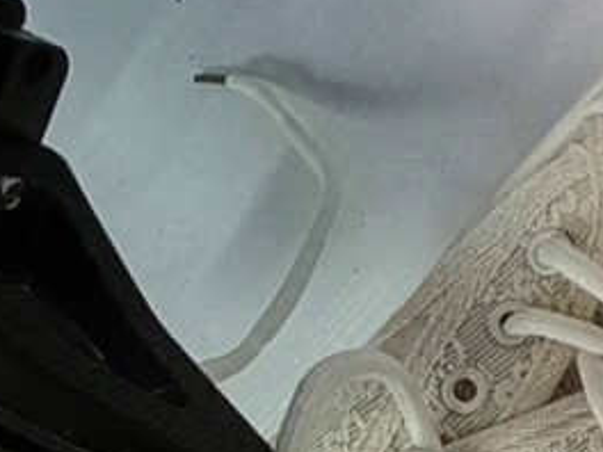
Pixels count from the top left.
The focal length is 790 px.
What's the distance from my viewpoint to the point at x=439, y=311? Roughly is fine.
=> roughly 157 mm
What's the distance from my viewpoint to the point at x=53, y=181? Roughly is fine.
=> roughly 138 mm
What's the distance from my viewpoint to the point at x=457, y=213? Roughly is fine.
=> roughly 216 mm
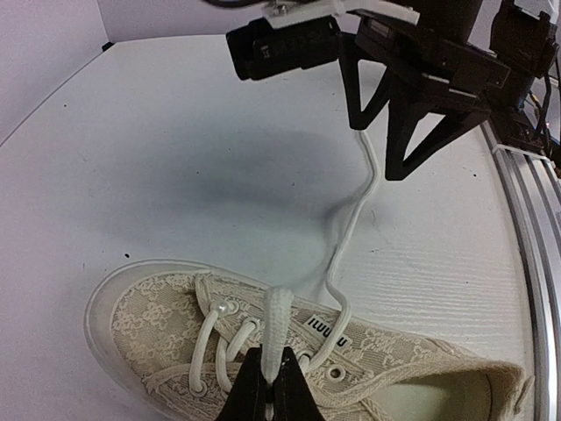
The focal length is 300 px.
What's the distance from my viewpoint to the point at x=329, y=360? Roughly is fine.
=> roughly 121 mm
What's the distance from my viewpoint to the point at x=154, y=103? Roughly is fine.
=> roughly 366 mm
What's the distance from my viewpoint to the point at x=126, y=96? Roughly is fine.
=> roughly 386 mm
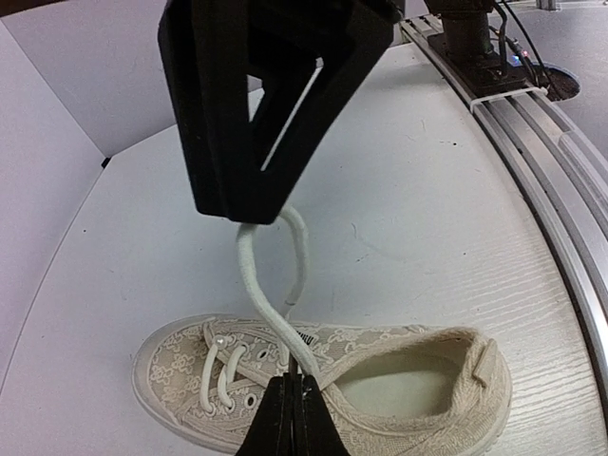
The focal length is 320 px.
What's the distance from my viewpoint to the point at x=21, y=168? Roughly is fine.
=> roughly 525 mm
What's the distance from my viewpoint to the point at x=465, y=386? Roughly is fine.
=> roughly 95 mm
What's the distance from my viewpoint to the point at x=394, y=153? Roughly is fine.
=> roughly 314 mm
